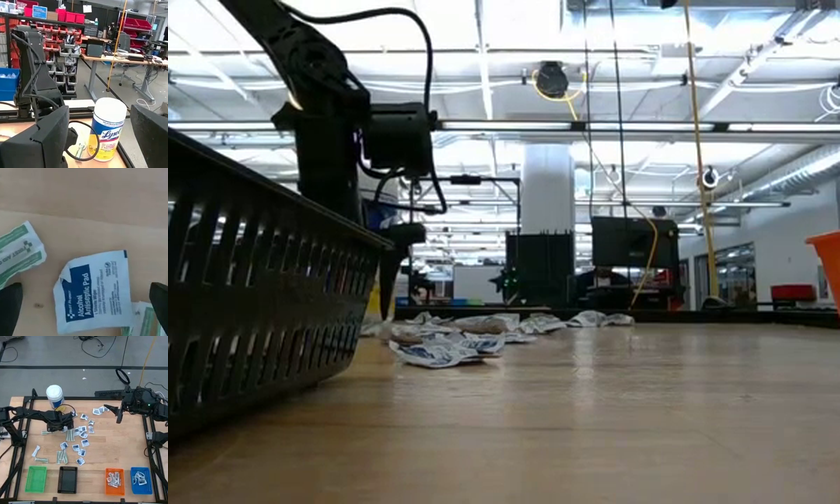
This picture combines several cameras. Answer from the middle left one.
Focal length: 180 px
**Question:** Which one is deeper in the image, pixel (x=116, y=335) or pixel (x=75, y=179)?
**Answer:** Pixel (x=116, y=335)

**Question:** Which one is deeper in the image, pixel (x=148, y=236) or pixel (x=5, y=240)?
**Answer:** Pixel (x=148, y=236)

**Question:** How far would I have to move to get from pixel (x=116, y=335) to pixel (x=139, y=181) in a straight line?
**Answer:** Roughly 4.0 inches

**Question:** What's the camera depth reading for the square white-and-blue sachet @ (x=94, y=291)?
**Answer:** Roughly 4.5 inches

